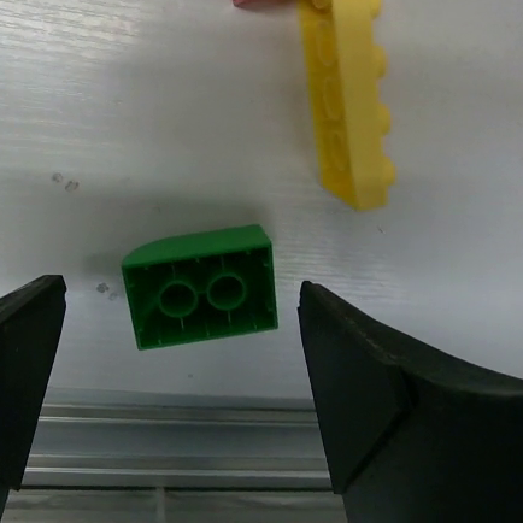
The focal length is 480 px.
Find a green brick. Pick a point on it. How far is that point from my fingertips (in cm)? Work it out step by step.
Where the fingertips would meet: at (178, 291), depth ≈ 14.9 cm
Green brick: at (195, 287), depth ≈ 15.4 cm
Ahead = object depth - fingertip depth = 15.4 - 14.9 = 0.5 cm
Right of the fingertips ≈ 0.5 cm
Down from the fingertips ≈ -0.1 cm
Total distance = sqrt(ahead^2 + right^2 + down^2) = sqrt(0.5^2 + 0.5^2 + (-0.1)^2) = 0.7 cm
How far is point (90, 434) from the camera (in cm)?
20.2
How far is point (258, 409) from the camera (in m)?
0.20
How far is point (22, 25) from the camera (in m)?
0.14
